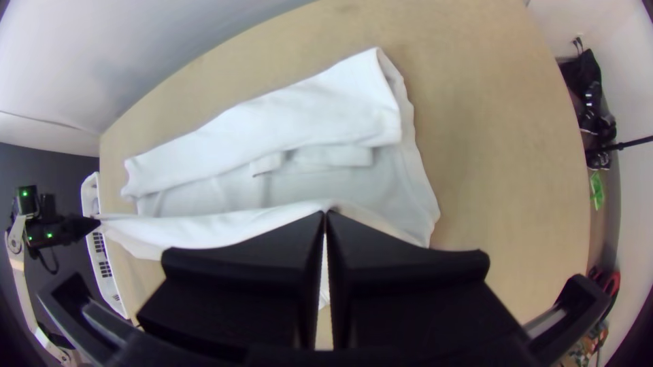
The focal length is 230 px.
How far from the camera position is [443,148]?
0.254 m

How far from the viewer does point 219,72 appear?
36.3 centimetres

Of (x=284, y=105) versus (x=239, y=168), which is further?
(x=239, y=168)

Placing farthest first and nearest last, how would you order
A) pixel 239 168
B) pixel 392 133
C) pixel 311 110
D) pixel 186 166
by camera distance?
pixel 186 166, pixel 239 168, pixel 311 110, pixel 392 133

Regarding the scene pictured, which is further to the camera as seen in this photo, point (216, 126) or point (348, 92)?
point (216, 126)

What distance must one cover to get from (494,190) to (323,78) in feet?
0.821

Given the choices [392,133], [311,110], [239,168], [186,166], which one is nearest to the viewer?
[392,133]

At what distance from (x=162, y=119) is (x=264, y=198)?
0.311m

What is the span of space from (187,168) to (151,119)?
0.683ft

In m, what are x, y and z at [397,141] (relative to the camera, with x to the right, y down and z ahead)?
(0.073, -0.016, 0.237)

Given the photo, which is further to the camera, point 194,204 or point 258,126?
point 194,204

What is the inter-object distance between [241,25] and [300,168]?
414 mm

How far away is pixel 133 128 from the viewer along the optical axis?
44.4 centimetres

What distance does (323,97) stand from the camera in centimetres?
25.9

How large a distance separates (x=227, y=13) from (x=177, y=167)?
0.351 metres

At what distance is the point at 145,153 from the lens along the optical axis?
1.312ft

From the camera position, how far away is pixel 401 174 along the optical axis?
25.9cm

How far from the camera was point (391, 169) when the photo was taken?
26.1 centimetres

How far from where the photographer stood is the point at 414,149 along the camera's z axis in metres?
0.262

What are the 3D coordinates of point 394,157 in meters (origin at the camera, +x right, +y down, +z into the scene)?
(0.077, 0.002, 0.261)

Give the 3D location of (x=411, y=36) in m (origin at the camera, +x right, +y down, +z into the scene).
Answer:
(0.116, -0.164, 0.276)

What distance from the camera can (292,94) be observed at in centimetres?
27.3

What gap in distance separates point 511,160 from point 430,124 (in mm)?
120
